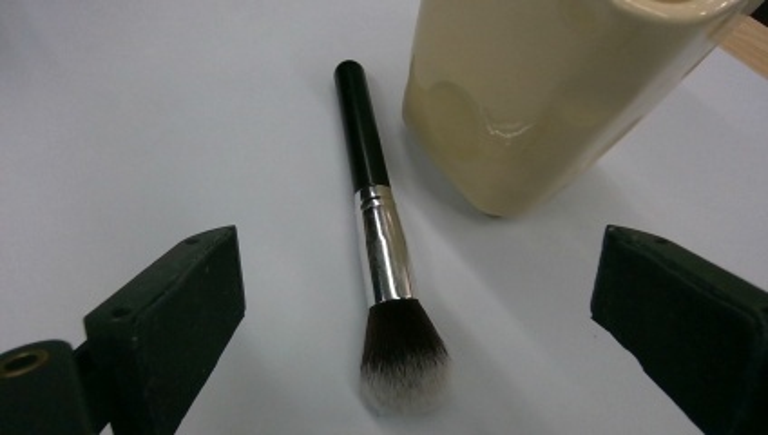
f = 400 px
Starting at the silver ferrule and applying the offset to the cup twice, on which side of the cup do you land, right or left?
Right.
When the wrist drifts right in the image from above the cup, is it going away from or toward the silver ferrule?
Away from.
